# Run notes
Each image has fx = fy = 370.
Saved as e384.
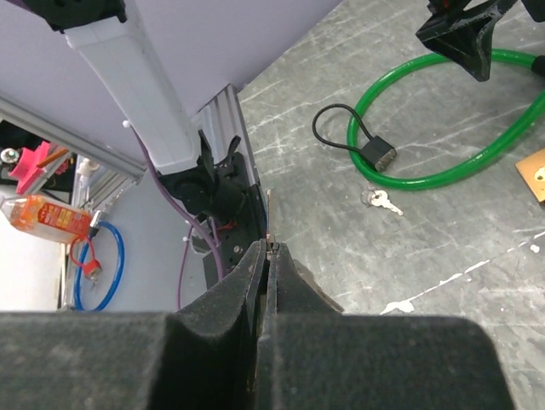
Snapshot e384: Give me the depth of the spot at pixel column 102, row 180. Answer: 99.6 cm, roughly.
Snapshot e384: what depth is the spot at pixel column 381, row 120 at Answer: The spot at pixel column 381, row 120 sits about 47.8 cm away.
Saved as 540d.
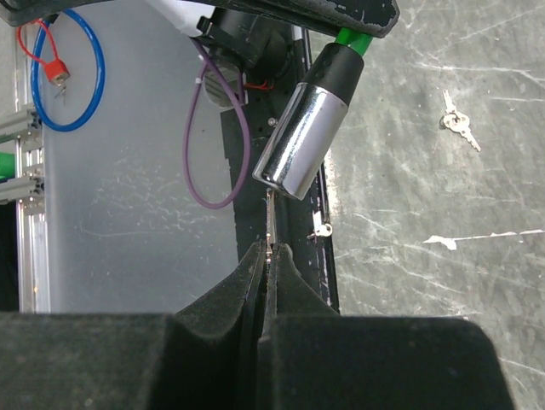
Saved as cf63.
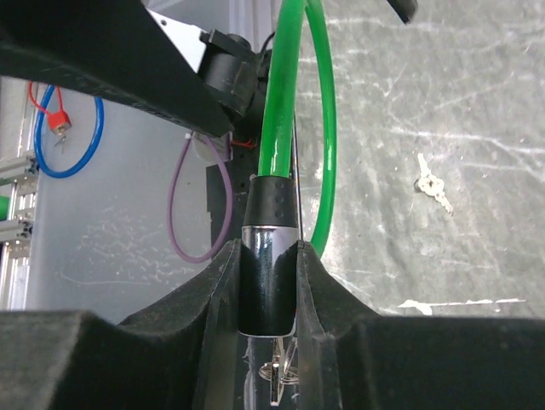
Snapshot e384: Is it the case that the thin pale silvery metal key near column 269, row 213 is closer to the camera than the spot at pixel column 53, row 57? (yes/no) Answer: yes
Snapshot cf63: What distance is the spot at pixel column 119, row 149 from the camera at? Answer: Maybe 61.1 cm.
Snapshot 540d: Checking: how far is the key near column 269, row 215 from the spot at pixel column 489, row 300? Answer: roughly 25.8 cm
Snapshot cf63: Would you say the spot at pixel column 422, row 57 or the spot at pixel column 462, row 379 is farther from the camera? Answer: Probably the spot at pixel column 422, row 57.
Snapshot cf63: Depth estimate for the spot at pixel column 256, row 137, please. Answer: The camera is 48.5 cm from the spot at pixel column 256, row 137.
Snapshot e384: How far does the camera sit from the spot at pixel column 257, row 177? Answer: Its depth is about 59.3 cm.
